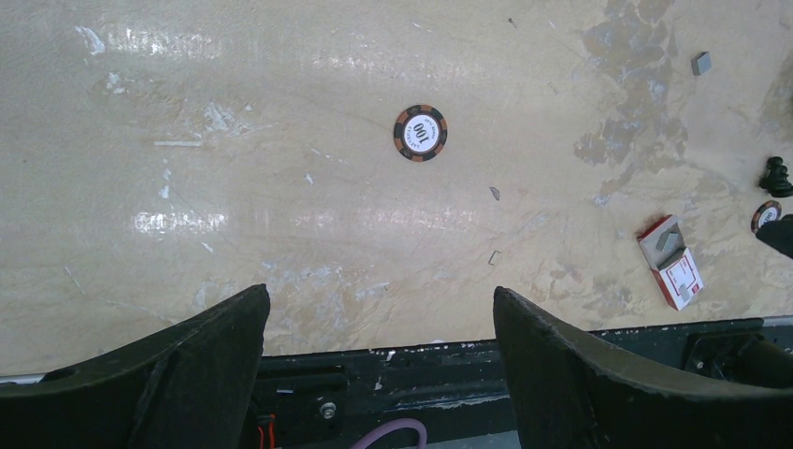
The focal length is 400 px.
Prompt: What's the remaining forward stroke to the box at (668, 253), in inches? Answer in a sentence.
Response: The axial distance from the jaws to the box is 7 in.

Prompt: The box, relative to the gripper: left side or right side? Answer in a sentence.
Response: Measured against the claw, the box lies right.

